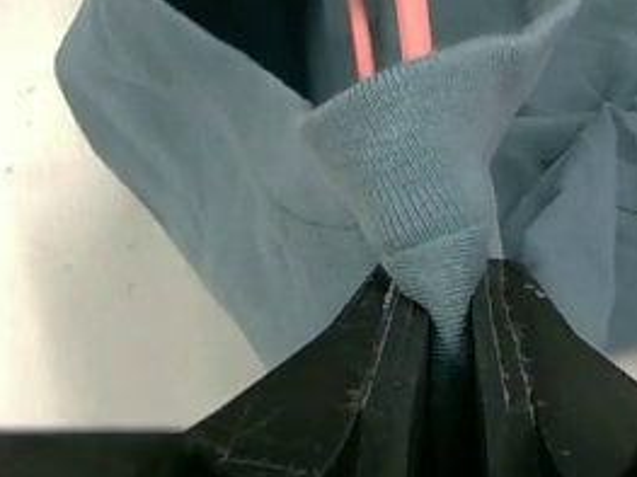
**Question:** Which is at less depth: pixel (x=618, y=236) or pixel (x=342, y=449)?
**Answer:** pixel (x=342, y=449)

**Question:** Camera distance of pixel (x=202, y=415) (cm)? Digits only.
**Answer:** 41.4

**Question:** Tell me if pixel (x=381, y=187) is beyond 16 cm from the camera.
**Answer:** no

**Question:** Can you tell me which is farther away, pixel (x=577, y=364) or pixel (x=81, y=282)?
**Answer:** pixel (x=81, y=282)

